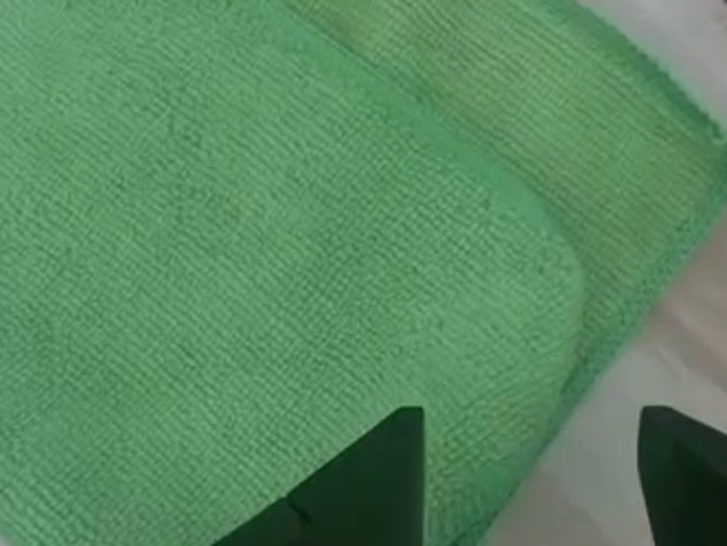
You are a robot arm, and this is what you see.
Query: What's the z-distance of the point at <485, 430> from the camera?
[a] 7.0 centimeters [b] 14.9 centimeters [c] 31.5 centimeters
Result: [b] 14.9 centimeters
Query: what is distance of the point at <329, 224> to the camera
[a] 16.2 centimeters [b] 34.9 centimeters
Result: [a] 16.2 centimeters
Query: Which one is more in the foreground, the point at <377, 450> or the point at <515, 301>?
[a] the point at <515, 301> [b] the point at <377, 450>
Result: [b] the point at <377, 450>
Query: Tell me the distance from the viewpoint to the point at <395, 5>.
[a] 16.4 centimeters [b] 10.5 centimeters
Result: [a] 16.4 centimeters
Query: How far away from the viewer does the point at <296, 49> sit?
[a] 8.8 centimeters [b] 32.1 centimeters [c] 16.8 centimeters
Result: [c] 16.8 centimeters
Query: i need the depth for the point at <629, 44>
[a] 8.5 centimeters [b] 15.1 centimeters
Result: [b] 15.1 centimeters
Query: Say how far the point at <485, 430> is from the point at <377, 450>.
[a] 3.3 centimeters [b] 6.8 centimeters [c] 28.2 centimeters [d] 13.8 centimeters
Result: [b] 6.8 centimeters
